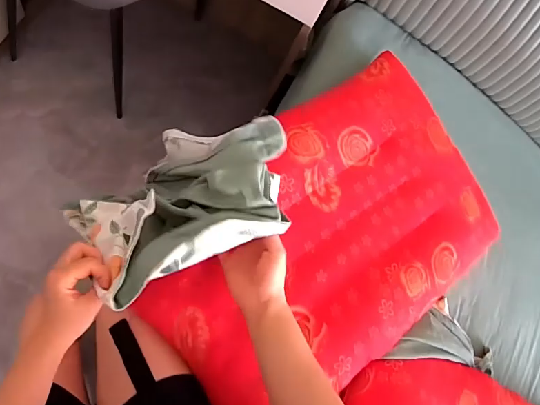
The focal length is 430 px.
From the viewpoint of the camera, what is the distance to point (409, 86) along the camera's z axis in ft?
2.40

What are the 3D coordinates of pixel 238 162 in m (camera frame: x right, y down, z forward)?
(-0.037, -0.047, 0.503)

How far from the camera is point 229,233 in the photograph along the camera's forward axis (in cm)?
46.6

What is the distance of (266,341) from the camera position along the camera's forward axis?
0.47 m

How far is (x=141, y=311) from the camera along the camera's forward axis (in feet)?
1.85

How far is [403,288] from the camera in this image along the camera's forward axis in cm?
61.0

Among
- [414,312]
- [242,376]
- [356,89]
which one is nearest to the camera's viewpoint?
[242,376]

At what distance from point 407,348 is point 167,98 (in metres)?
1.00

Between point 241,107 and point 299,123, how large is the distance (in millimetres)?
716

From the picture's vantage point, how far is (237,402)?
0.56 metres

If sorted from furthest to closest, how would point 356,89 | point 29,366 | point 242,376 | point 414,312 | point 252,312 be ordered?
1. point 356,89
2. point 414,312
3. point 242,376
4. point 252,312
5. point 29,366

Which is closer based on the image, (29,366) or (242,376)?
(29,366)

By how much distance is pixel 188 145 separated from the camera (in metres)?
0.67

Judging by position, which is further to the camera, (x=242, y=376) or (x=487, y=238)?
(x=487, y=238)

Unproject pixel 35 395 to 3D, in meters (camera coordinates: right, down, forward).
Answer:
(-0.227, 0.202, 0.352)

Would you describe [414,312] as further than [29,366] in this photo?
Yes

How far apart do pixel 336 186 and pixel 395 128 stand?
15.5cm

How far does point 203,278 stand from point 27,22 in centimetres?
111.9

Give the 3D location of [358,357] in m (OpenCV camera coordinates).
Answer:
(0.133, 0.214, 0.565)

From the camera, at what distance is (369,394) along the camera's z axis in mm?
571

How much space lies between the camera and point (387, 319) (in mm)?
588

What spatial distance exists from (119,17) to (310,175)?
1.916 ft

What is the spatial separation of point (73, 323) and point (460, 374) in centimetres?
63.0
